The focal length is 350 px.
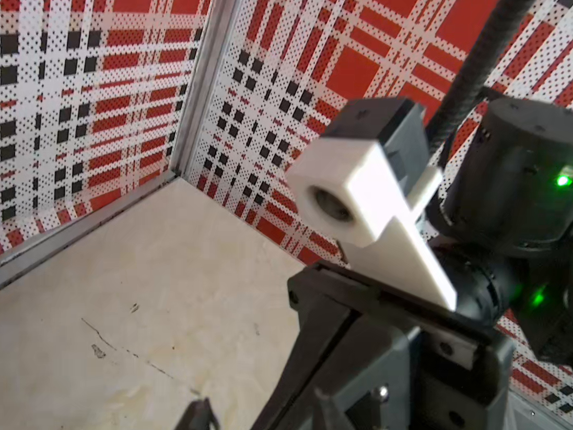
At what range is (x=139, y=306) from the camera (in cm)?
50.4

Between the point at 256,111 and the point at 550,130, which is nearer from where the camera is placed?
the point at 550,130

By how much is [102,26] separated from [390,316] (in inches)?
18.83

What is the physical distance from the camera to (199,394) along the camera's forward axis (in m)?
0.457

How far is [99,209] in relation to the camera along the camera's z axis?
62.1 cm

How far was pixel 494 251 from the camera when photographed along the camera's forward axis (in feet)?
0.637

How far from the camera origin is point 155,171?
0.739 meters

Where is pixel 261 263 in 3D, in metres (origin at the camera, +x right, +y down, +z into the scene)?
(-0.051, 0.089, 0.683)

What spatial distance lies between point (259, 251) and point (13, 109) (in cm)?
45.1

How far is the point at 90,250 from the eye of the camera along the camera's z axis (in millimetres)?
532

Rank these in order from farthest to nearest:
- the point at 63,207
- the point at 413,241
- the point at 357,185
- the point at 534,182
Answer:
the point at 63,207, the point at 534,182, the point at 413,241, the point at 357,185

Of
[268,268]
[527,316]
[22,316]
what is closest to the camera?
[527,316]

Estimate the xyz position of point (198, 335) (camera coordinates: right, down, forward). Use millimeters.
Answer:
(-133, 167, 515)

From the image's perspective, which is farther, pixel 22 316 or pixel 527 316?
pixel 22 316

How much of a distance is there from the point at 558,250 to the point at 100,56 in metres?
0.525

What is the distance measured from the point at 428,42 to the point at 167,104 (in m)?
0.457

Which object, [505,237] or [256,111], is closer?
[505,237]

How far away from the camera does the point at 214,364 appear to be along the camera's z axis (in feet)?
1.626

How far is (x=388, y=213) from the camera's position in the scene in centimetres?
12.8

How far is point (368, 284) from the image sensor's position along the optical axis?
177mm

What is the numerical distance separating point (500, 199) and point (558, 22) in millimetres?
472

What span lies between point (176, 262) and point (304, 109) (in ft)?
1.148

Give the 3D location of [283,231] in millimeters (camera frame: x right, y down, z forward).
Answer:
(-10, 35, 800)
